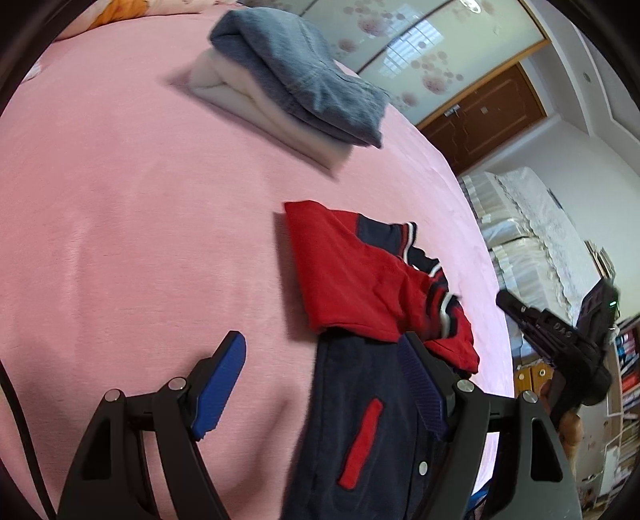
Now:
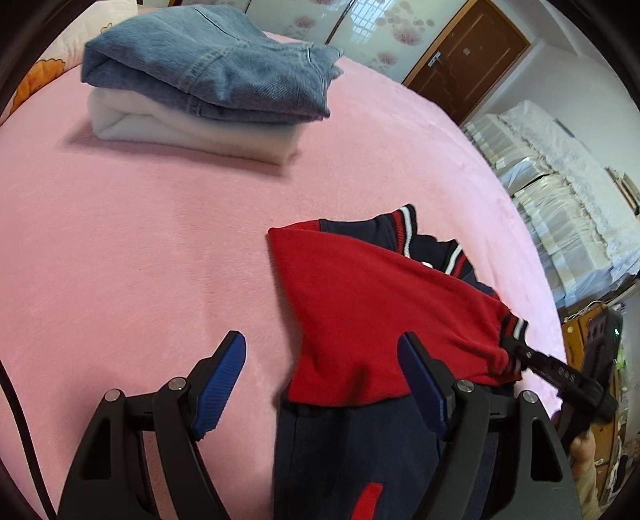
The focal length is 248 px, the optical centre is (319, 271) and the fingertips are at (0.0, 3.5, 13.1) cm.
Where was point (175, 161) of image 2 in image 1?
[258, 138]
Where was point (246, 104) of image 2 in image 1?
[330, 120]
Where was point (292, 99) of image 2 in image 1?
[362, 129]
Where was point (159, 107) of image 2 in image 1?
[261, 93]
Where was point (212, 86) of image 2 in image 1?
[312, 98]
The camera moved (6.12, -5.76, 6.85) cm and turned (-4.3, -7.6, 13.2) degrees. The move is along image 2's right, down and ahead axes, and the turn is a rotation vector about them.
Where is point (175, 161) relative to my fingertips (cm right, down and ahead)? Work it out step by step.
In image 1: (258, 138)
Lens distortion: too large to triangulate
Estimated depth ≈ 18.1 cm
Right of the camera ≈ -13.2 cm
Down from the camera ≈ -10.1 cm
Offset = (right, down, depth) - fingertips = (-13.2, -10.1, 18.1) - (0.0, 3.5, 13.1) = (-13.2, -13.6, 5.0) cm
Between the fingers? no
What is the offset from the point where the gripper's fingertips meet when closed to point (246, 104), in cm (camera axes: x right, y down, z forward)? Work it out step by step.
In image 1: (330, 120)
Lens distortion: too large to triangulate
Estimated depth ≈ 16.3 cm
Right of the camera ≈ -6.0 cm
Down from the camera ≈ -13.8 cm
Offset = (right, down, depth) - fingertips = (-6.0, -13.8, 16.3) - (0.0, 3.5, 13.1) = (-6.0, -17.3, 3.2) cm
Between the fingers? no
